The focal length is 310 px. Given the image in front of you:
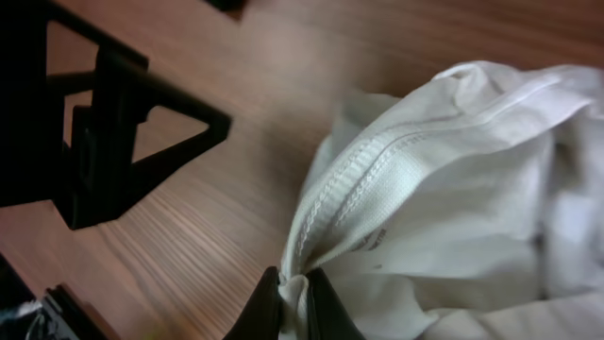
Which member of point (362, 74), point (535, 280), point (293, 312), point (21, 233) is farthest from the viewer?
point (21, 233)

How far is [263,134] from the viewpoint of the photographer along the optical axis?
0.974 feet

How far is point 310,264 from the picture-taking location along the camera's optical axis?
9.8 cm

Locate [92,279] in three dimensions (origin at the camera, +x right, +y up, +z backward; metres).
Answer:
(-0.280, -0.149, -0.410)

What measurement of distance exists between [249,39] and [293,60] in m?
0.056

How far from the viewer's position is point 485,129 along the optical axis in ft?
0.514

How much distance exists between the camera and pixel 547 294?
0.583 ft

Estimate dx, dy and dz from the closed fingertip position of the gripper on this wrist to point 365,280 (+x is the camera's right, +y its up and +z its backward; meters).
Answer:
(0.045, -0.040, -0.111)

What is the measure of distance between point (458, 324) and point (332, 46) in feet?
0.750

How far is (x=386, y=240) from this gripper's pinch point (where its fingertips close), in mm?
123

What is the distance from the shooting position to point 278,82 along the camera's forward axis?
0.950 feet

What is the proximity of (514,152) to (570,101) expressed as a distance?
0.035 metres

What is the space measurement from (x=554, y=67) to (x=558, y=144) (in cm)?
6.9

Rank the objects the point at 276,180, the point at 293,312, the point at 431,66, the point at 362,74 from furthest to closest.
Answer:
the point at 276,180, the point at 362,74, the point at 431,66, the point at 293,312

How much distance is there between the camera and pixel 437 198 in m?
0.188

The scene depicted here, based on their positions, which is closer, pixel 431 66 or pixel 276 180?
pixel 431 66

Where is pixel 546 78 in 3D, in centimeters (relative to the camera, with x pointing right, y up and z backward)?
(13.1, 4.8, -16.0)

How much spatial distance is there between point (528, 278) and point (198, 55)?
0.343 meters

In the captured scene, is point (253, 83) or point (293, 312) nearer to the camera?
point (293, 312)

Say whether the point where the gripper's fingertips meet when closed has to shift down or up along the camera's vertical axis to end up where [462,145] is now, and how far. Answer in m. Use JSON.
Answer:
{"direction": "up", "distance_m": 0.046}

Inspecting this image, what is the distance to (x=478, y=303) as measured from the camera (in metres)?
0.188

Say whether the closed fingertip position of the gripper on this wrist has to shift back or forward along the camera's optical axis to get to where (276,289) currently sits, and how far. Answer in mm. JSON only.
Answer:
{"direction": "back", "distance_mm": 18}

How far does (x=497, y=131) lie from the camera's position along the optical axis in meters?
0.157

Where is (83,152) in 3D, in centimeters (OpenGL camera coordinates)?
(-7.5, 0.6, -10.5)

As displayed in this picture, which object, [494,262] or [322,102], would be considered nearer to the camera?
[494,262]

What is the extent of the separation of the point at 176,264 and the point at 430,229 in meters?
0.278

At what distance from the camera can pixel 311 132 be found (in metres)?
0.276
